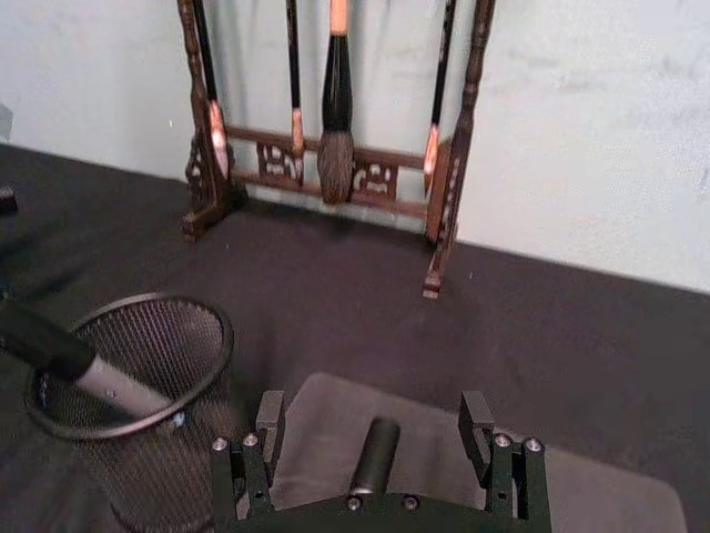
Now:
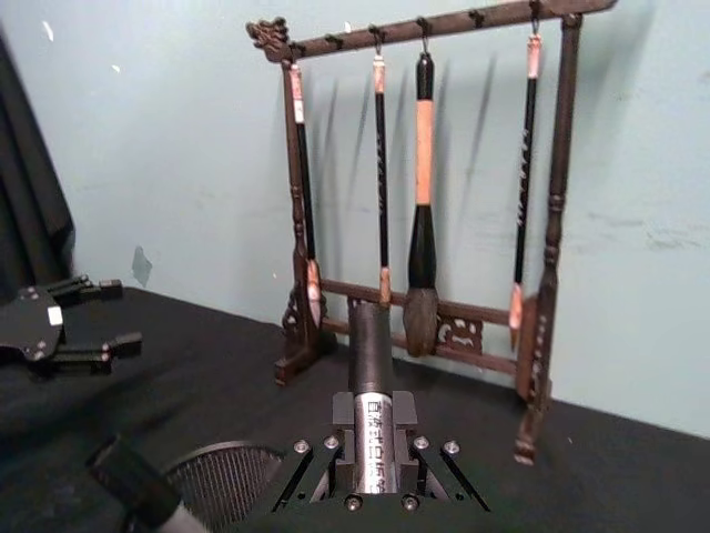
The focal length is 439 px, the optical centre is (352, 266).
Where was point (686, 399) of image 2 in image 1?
[568, 234]
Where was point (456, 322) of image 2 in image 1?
[371, 168]
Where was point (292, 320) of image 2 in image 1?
[196, 171]
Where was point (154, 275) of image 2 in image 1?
[18, 125]
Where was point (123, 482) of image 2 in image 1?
[24, 341]
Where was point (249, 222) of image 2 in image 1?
[130, 56]
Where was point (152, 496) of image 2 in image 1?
[62, 353]
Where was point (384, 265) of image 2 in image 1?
[296, 107]
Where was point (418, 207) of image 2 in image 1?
[333, 38]
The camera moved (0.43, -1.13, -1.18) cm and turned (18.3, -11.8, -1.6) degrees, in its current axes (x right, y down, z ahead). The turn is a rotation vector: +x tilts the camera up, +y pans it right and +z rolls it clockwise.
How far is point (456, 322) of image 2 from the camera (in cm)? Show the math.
Match in image 1: (371, 168)
Lens distortion: small
With the camera's turn undone = (371, 168) rotated by (-18.3, 11.8, 1.6) degrees = (464, 311)
Shift in y = 311 - 322 = -11 px
Pixels from centre = 311 - 266 = 45 px
Depth = (focal length × move down - pixels from centre × move ahead) / shift = (439 × (-1.13) - 45 × (-1.18)) / (-11) = (-496.07 - (-53.1)) / (-11) = -442.97 / (-11) = 40.3 cm
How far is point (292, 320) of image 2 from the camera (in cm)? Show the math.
Match in image 1: (196, 171)
Lens distortion: small
With the camera's turn undone = (196, 171) rotated by (-18.3, 11.8, 1.6) degrees = (295, 312)
Shift in y = 312 - 320 = -8 px, too small to triangulate
Depth ≈ 48.2 cm
